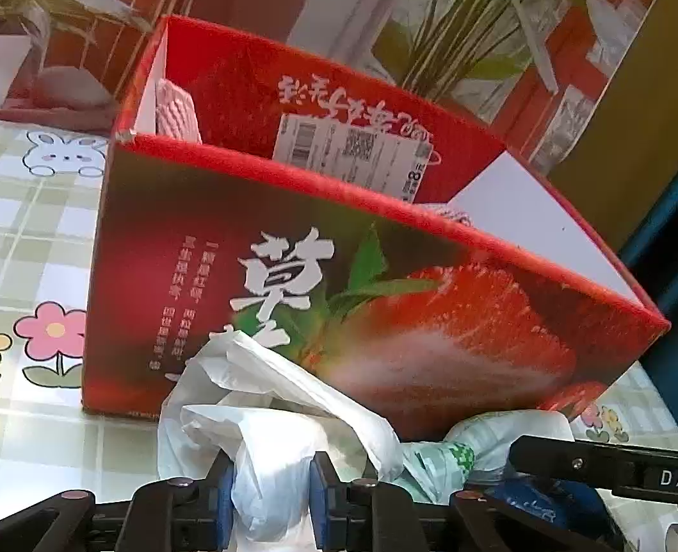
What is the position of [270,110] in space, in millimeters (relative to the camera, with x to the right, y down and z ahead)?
(-46, -120, 325)

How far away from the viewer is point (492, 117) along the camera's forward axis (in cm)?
56.0

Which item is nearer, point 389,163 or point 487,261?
point 487,261

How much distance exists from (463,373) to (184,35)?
0.867 feet

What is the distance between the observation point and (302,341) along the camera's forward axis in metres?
0.169

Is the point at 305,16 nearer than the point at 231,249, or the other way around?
the point at 231,249

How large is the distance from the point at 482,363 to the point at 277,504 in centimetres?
12.1

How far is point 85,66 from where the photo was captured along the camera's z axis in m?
0.395

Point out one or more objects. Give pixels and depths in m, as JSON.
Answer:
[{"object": "knotted white plastic bag", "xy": [272, 427], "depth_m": 0.128}, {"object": "red strawberry box", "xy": [407, 312], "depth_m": 0.173}]

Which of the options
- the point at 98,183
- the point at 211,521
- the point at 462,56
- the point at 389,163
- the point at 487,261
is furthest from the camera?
the point at 462,56

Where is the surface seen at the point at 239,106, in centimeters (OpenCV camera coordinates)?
(-6.6, -12.2, 31.7)

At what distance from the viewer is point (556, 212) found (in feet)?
1.078

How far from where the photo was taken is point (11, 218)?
0.237 m

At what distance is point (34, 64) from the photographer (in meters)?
0.368

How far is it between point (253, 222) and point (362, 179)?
0.254m

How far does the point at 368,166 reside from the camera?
0.372 metres

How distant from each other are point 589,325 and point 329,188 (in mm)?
151

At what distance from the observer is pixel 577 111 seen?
0.534m
